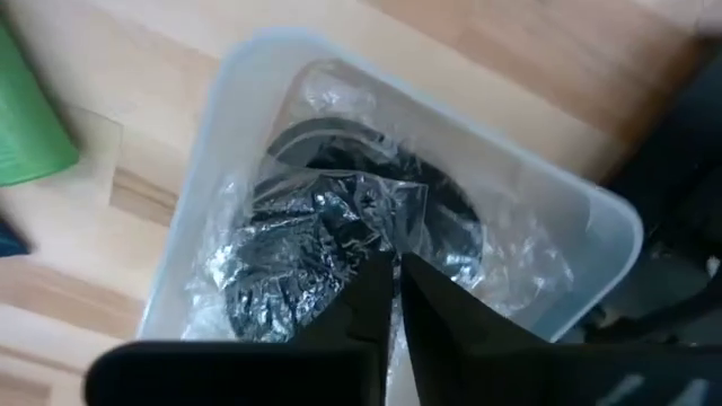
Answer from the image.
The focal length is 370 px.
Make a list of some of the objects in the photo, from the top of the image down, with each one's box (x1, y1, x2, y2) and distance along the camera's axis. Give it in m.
1. clear plastic container: [140, 29, 642, 341], 0.190 m
2. black object: [221, 117, 483, 342], 0.126 m
3. black object in plastic bag: [268, 117, 483, 286], 0.131 m
4. black object in plastic bag: [223, 168, 426, 342], 0.127 m

